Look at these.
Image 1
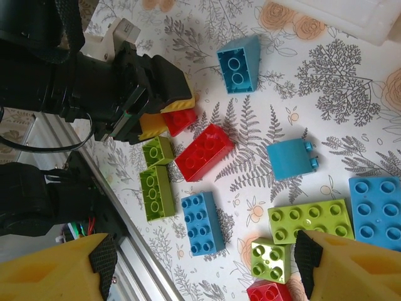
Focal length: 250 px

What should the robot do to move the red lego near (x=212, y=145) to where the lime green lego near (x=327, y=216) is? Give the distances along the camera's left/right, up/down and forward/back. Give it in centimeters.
9.0 cm right, 5.8 cm down, 6.9 cm back
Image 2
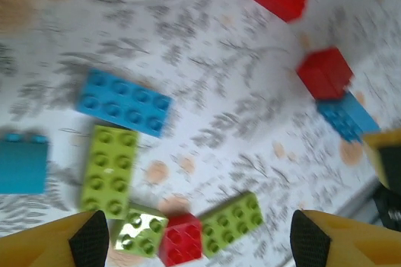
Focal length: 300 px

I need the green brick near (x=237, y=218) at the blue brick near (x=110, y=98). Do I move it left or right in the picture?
Left
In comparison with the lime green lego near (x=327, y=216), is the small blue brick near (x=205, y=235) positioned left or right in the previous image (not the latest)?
Left
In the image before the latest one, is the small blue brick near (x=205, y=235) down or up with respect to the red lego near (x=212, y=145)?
Down
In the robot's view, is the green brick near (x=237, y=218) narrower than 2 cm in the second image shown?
Nope
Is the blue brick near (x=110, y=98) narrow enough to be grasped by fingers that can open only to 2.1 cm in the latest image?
Nope
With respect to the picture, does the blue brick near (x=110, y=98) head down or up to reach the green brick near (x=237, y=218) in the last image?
Down
